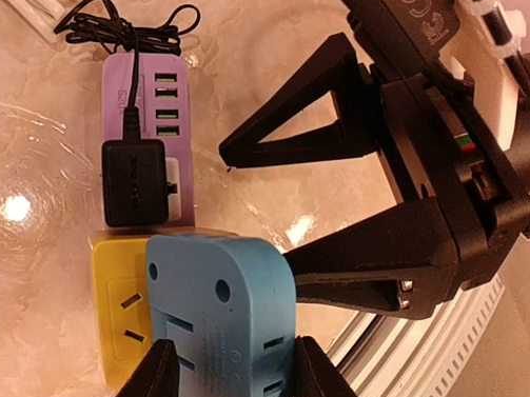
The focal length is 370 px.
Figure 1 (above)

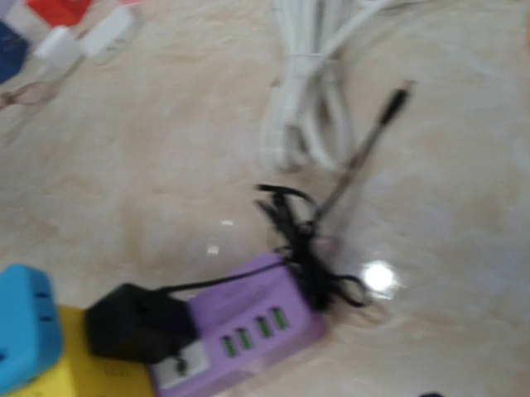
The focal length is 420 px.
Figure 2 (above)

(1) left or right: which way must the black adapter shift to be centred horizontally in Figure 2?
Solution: Right.
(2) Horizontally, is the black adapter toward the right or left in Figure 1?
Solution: Left.
